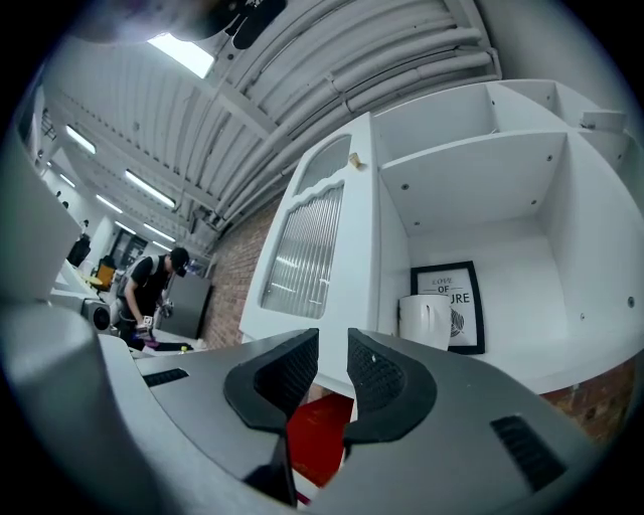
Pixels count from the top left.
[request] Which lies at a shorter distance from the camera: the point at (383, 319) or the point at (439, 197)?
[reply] The point at (383, 319)
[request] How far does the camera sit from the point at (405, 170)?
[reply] 23.3 centimeters
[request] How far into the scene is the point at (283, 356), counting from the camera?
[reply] 6.7 centimeters
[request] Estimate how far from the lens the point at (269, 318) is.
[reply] 23.7 centimeters
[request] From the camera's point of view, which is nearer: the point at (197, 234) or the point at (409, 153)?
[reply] The point at (409, 153)
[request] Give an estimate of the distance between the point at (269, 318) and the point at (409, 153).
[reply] 63.9 centimeters
